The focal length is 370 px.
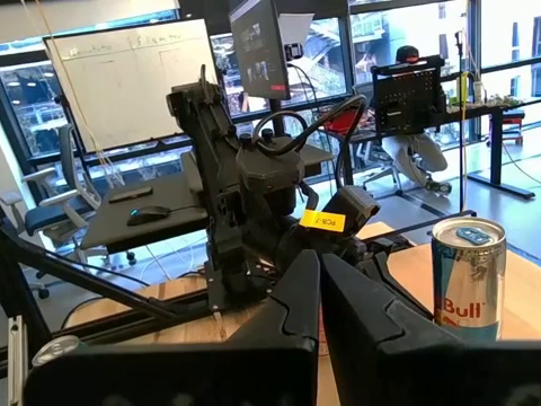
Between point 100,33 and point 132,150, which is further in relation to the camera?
point 132,150

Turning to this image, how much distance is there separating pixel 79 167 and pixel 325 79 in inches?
91.62

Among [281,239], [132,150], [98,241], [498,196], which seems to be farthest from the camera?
[132,150]

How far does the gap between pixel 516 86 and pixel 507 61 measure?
30.3cm

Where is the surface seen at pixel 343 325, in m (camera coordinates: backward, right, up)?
(-0.076, 0.015, -0.026)

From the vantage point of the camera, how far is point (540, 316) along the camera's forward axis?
1.140 feet

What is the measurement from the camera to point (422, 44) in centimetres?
357.5

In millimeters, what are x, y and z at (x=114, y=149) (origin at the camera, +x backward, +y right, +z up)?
(-3167, -1316, 453)

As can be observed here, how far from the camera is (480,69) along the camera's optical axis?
3746 millimetres

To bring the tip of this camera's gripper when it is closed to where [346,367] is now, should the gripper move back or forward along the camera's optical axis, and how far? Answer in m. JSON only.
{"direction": "back", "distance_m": 0.033}

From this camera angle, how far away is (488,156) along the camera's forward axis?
3473 millimetres

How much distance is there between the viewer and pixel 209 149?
50.3 centimetres

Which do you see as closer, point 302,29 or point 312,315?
point 312,315

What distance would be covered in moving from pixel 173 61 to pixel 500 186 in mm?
2927

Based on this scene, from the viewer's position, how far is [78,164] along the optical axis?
3.132 metres

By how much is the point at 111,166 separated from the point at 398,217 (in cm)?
244.2

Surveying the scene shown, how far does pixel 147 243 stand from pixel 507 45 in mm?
4359

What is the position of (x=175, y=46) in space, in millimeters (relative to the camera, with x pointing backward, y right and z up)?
(-3006, -769, 1268)

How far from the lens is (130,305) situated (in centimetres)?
67.9

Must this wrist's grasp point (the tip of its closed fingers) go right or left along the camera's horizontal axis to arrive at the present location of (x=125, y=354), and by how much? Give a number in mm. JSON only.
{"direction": "left", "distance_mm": 31}

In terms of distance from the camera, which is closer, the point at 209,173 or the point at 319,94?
the point at 209,173

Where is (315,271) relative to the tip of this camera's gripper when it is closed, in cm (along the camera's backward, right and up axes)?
(2.0, -0.6, 0.2)

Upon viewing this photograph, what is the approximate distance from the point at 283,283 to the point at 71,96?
3356mm

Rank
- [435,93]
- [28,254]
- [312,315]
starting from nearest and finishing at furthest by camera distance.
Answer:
[312,315] < [28,254] < [435,93]

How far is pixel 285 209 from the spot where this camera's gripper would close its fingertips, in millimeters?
259

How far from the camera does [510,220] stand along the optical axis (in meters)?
2.488

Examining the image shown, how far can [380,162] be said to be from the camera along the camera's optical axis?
11.298 feet
